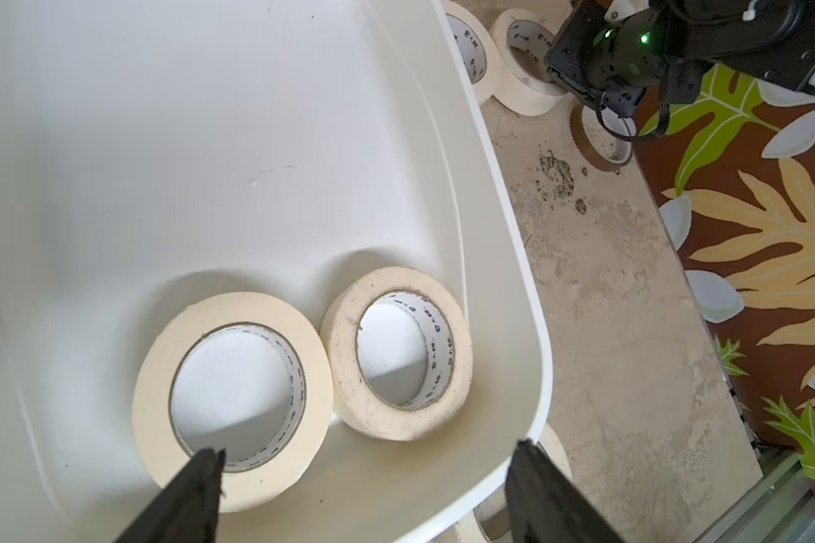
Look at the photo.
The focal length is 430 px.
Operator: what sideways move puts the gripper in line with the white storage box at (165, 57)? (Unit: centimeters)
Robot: 16.6 cm left.
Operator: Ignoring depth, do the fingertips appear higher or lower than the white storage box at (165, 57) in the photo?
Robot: Lower.
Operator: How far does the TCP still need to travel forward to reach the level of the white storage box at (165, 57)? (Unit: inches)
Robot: 11.8 in.
